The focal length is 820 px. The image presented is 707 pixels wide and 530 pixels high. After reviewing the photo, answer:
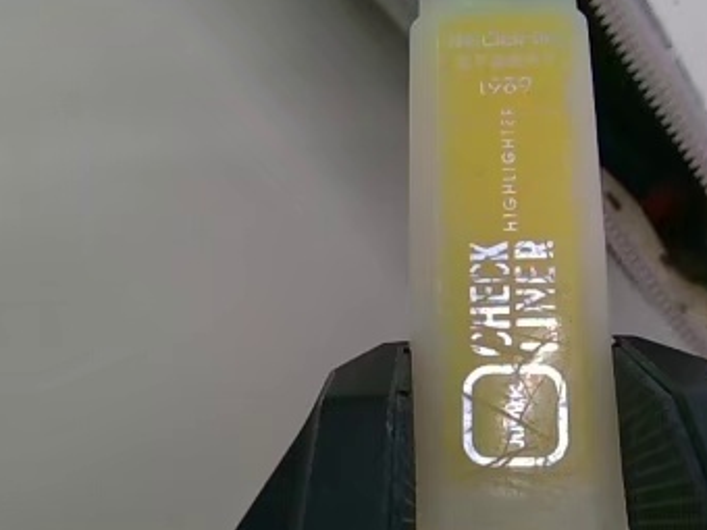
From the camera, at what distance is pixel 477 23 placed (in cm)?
11.3

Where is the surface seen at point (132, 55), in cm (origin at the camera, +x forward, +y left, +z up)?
(17.1, 4.4, 4.2)

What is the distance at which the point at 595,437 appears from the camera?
3.49 inches

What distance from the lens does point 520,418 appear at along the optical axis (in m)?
0.090

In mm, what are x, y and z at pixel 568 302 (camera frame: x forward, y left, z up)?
(95, -25, -4)

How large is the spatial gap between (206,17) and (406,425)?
0.419ft

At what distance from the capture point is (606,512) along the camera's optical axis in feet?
0.282

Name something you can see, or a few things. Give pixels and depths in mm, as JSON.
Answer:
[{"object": "chunky yellow highlighter", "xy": [506, 294], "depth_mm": 96}]

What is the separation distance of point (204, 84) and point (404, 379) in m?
0.106

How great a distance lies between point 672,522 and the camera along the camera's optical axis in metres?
0.069

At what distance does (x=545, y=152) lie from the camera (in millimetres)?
104

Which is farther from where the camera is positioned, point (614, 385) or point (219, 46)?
point (219, 46)

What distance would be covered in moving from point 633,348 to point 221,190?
0.323 ft

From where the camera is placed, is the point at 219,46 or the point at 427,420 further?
the point at 219,46

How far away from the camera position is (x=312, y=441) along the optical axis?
0.074 metres

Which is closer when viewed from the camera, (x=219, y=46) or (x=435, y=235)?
(x=435, y=235)

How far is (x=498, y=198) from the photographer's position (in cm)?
10.2
